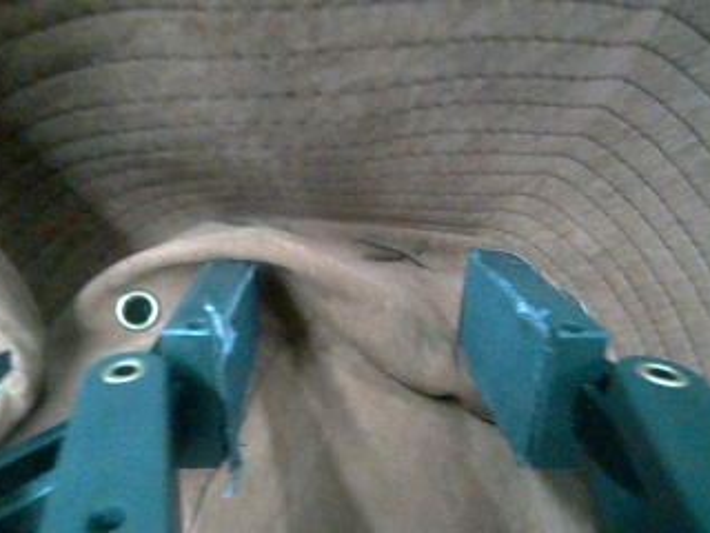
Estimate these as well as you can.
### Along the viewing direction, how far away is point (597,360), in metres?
0.080 metres

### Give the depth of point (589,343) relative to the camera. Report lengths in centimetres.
7.9 centimetres

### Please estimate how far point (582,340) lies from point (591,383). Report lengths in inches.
0.3 inches

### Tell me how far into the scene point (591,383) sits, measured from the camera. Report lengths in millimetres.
81 millimetres

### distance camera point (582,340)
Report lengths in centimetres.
7.9 centimetres

